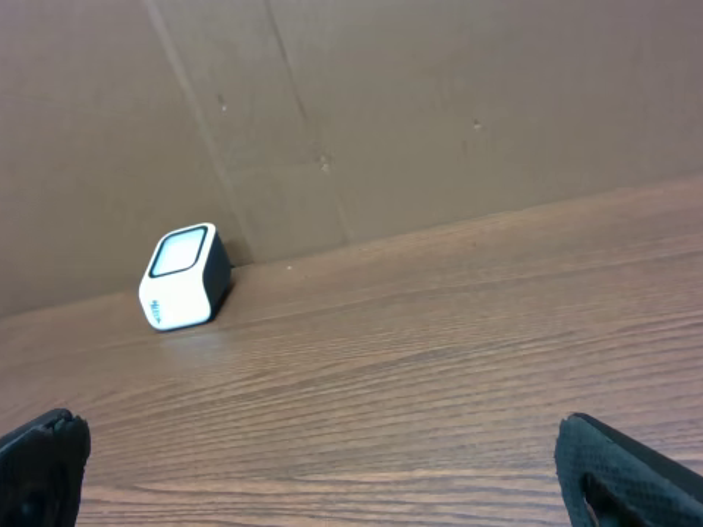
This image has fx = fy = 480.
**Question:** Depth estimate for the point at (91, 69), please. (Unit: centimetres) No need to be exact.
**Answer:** Roughly 60cm from the viewpoint.

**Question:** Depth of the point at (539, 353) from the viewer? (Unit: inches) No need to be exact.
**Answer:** 14in from the camera.

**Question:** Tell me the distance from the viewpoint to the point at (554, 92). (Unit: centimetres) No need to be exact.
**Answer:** It's 53cm away.

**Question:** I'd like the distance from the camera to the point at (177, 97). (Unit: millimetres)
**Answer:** 601mm or so.

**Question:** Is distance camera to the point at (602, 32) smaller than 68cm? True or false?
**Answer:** True

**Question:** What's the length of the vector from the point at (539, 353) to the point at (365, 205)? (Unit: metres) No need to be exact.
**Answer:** Best guess: 0.33m.

